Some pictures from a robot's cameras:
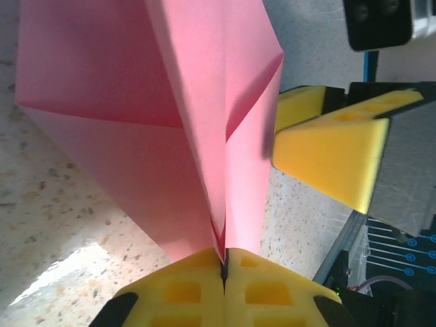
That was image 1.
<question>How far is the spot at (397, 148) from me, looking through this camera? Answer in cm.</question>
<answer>9.9</answer>
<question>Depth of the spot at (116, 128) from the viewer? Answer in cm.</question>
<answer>8.6</answer>
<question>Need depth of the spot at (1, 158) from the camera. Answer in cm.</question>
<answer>8.0</answer>
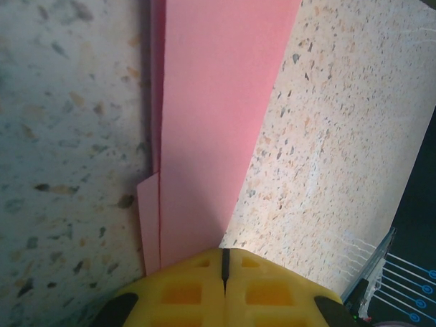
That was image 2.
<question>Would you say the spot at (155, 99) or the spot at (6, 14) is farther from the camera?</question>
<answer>spot at (155, 99)</answer>
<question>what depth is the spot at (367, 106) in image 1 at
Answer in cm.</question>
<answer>11.1</answer>
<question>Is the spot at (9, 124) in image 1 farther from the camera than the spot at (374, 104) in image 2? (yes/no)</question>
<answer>No</answer>
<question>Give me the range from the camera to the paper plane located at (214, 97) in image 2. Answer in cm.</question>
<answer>6.9</answer>
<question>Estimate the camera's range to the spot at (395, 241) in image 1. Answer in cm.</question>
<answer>60.4</answer>
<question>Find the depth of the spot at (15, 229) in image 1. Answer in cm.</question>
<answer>8.5</answer>
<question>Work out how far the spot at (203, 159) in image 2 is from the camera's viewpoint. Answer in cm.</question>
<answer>7.3</answer>
